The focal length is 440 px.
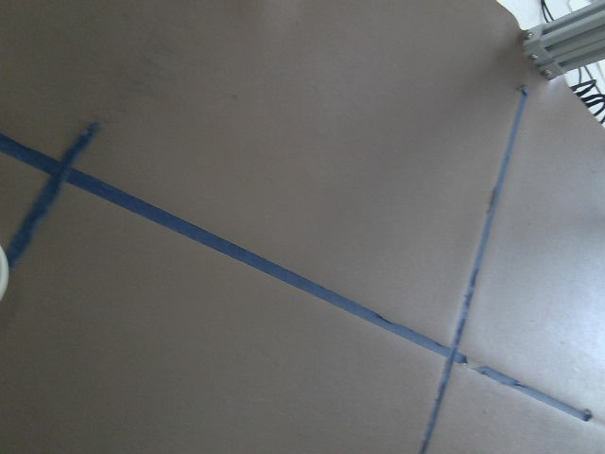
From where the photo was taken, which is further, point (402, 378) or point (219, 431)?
point (402, 378)

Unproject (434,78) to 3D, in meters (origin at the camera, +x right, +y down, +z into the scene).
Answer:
(0.137, -0.158, 0.459)

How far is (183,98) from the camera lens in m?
0.320

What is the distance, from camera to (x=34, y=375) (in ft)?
0.872

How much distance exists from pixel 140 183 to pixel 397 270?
9.69 inches

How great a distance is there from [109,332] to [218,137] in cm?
15.8

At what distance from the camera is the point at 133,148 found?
301 millimetres

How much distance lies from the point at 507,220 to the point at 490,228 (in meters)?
0.034

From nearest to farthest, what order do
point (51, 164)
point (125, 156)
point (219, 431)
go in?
1. point (51, 164)
2. point (125, 156)
3. point (219, 431)

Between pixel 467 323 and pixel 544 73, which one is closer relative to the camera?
pixel 467 323

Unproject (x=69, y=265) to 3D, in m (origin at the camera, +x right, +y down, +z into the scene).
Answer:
(-0.148, 0.023, 0.278)

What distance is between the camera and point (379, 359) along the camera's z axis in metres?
0.407

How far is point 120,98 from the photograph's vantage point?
0.976 feet

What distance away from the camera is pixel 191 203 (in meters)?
0.320

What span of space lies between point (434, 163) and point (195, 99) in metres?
0.253

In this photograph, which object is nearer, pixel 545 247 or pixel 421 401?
pixel 421 401

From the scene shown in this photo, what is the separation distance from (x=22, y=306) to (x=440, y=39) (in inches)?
17.66

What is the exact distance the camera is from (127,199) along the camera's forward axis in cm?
29.7

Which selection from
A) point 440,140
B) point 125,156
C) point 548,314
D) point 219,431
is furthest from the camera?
point 548,314

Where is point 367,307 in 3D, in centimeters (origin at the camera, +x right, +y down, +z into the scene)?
(5.9, 7.2, 40.2)

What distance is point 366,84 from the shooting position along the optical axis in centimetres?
41.1

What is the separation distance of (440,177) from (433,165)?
0.050 feet

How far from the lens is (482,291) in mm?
488
